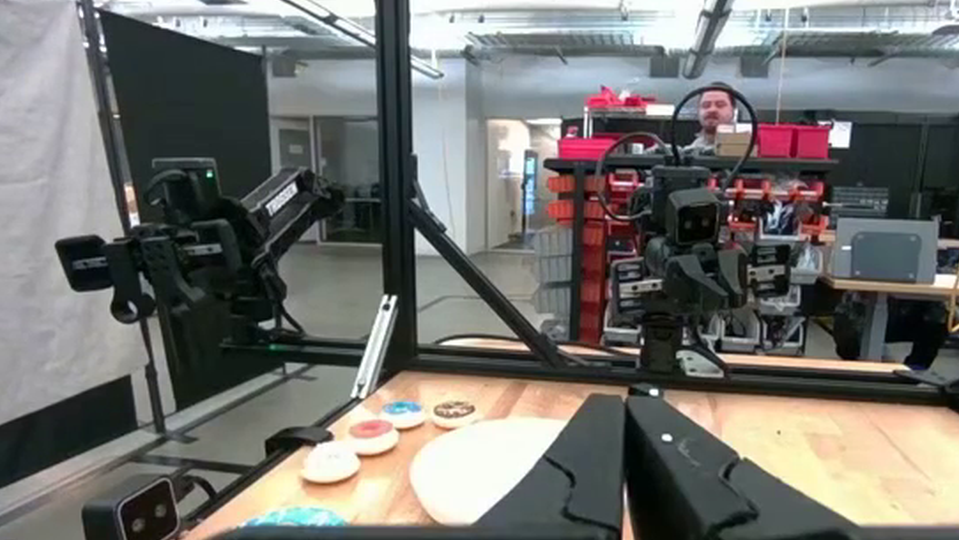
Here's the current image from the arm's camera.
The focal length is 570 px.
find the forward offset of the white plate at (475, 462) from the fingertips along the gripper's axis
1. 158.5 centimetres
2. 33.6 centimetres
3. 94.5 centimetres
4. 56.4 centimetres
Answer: 2. 33.6 centimetres
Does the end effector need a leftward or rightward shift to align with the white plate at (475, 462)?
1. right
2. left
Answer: 2. left
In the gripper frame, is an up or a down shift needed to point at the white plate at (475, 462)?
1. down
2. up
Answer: 1. down
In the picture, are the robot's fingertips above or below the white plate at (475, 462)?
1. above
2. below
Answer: 1. above
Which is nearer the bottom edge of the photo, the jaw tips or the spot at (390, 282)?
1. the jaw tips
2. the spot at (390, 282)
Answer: 1. the jaw tips
